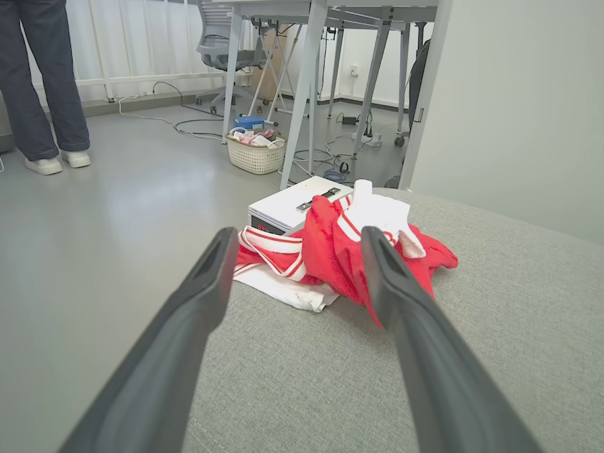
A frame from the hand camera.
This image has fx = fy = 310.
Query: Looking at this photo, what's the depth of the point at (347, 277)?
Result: 10.7 inches.
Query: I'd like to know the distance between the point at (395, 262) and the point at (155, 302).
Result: Close to 32.5 inches.
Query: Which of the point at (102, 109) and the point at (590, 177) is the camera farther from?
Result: That would be the point at (102, 109).
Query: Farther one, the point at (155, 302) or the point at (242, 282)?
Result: It's the point at (155, 302).
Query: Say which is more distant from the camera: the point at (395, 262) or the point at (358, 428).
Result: I think the point at (358, 428).
